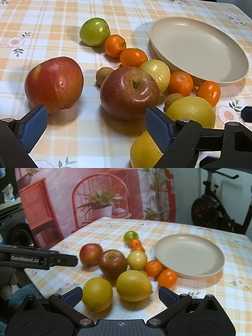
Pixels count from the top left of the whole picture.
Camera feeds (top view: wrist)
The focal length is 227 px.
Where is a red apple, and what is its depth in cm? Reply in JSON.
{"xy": [55, 84], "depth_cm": 22.9}
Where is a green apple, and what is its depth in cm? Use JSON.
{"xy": [95, 31], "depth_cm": 34.6}
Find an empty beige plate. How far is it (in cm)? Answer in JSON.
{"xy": [197, 49], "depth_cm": 38.7}
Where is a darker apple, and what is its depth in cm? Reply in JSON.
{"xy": [128, 93], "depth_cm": 22.8}
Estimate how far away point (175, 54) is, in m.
0.368
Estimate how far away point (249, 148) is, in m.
0.070
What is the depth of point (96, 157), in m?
0.218
